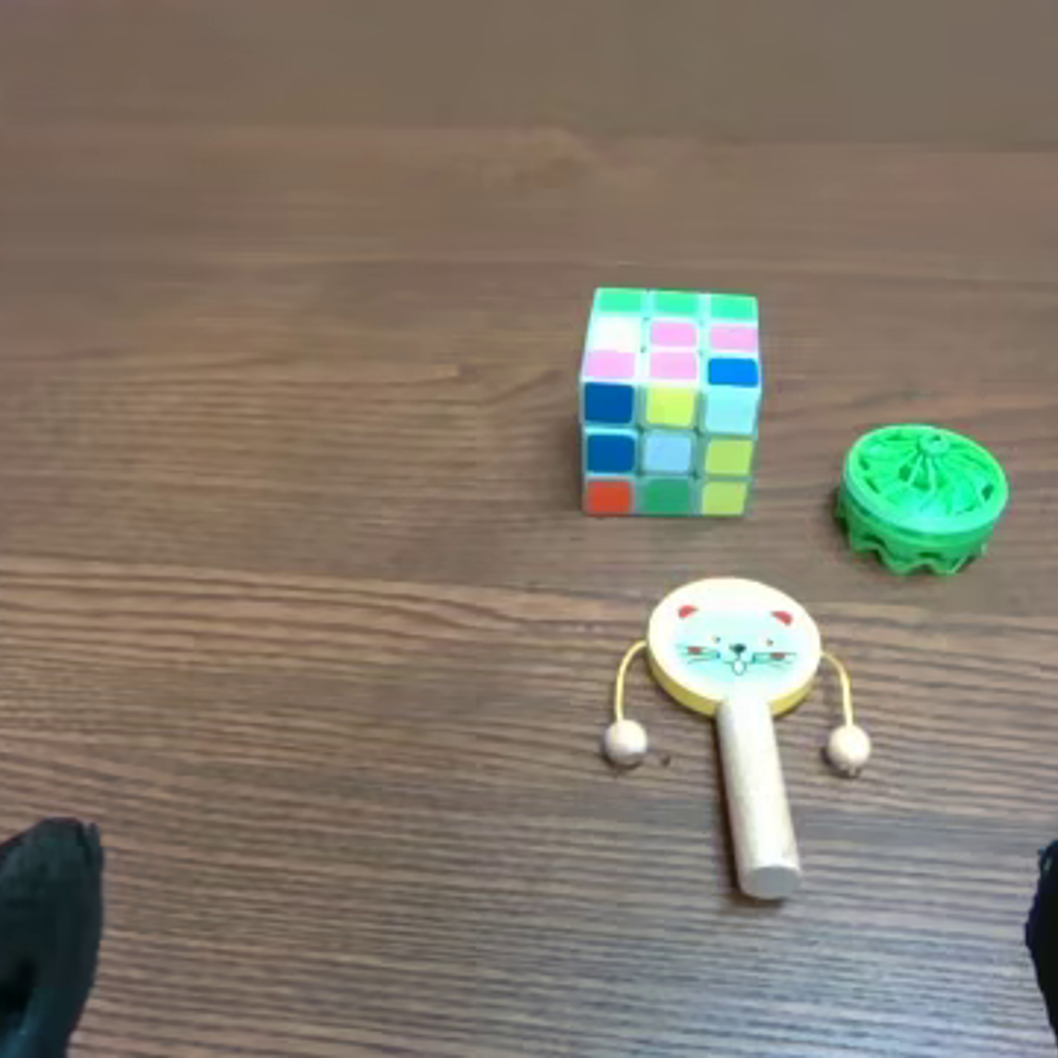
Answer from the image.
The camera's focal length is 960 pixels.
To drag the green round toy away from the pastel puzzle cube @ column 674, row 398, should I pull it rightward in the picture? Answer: yes
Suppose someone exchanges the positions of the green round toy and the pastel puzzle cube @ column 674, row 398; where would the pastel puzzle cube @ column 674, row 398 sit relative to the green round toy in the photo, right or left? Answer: right
